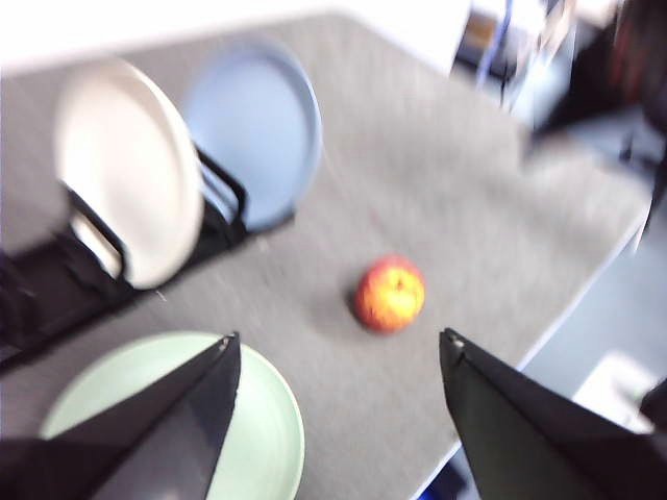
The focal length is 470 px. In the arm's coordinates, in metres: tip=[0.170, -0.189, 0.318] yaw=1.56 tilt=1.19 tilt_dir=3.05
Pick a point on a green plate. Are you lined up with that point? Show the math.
Green plate: pixel (261, 464)
Going straight down, the gripper lands: below the picture
Error right in the picture ≈ -0.012 m
Error up in the picture ≈ 0.090 m
Picture right, in the arm's axes = (cos(yaw), sin(yaw)) = (cos(1.56), sin(1.56)) = (0.011, 1.000)
Picture up, in the arm's axes = (-sin(yaw), cos(yaw)) = (-1.000, 0.011)
Move = error right * picture right + error up * picture up = -0.012 * (0.011, 1.000) + 0.090 * (-1.000, 0.011) = (-0.090, -0.011) m
Target = tip + move = (0.170, -0.189) + (-0.090, -0.011) = (0.080, -0.200) m
Distance to move = sqrt((-0.090)^2 + (-0.011)^2) = 0.091 m
Lined up (within 0.02 m)? 0.091 >= 0.02, so no
